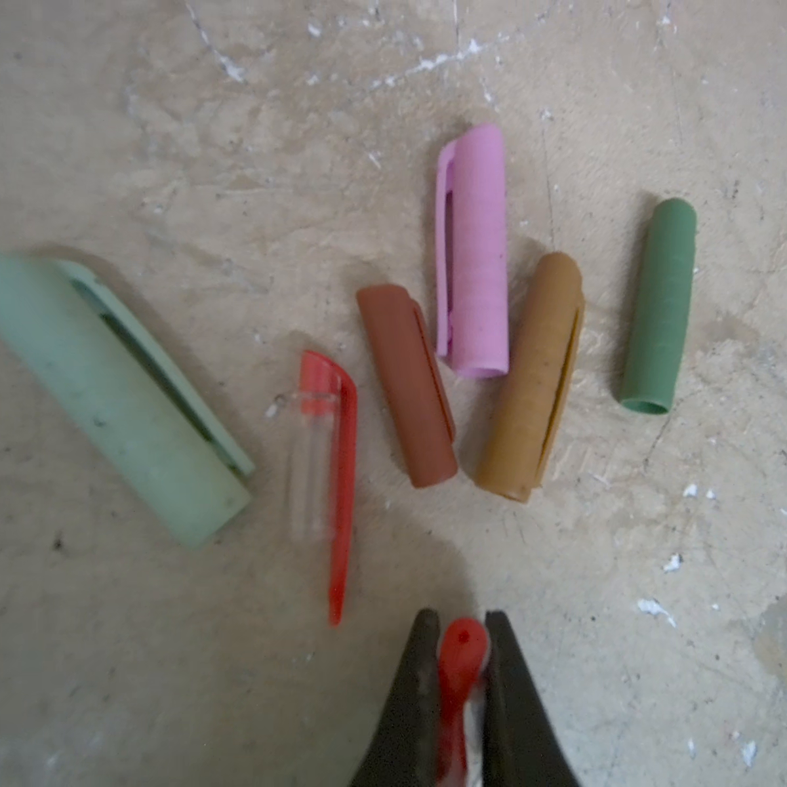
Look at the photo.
- Work out how far the dark green cap at pixel [661, 315] is from the camera's viewpoint. Roughly is fine. Tell me briefly.
- It's roughly 12cm from the lens.
- Work out how far the brown cap at pixel [390, 309] is from the camera's viewpoint. Roughly is fine. Tell me briefly.
- It's roughly 9cm from the lens.
- Work out how far the pink cap at pixel [473, 334] is from the camera's viewpoint. Roughly is fine. Tell me briefly.
- It's roughly 10cm from the lens.
- How long is the brown cap at pixel [390, 309] physically? Roughly is fine. Tell me briefly.
- I'd say 4cm.
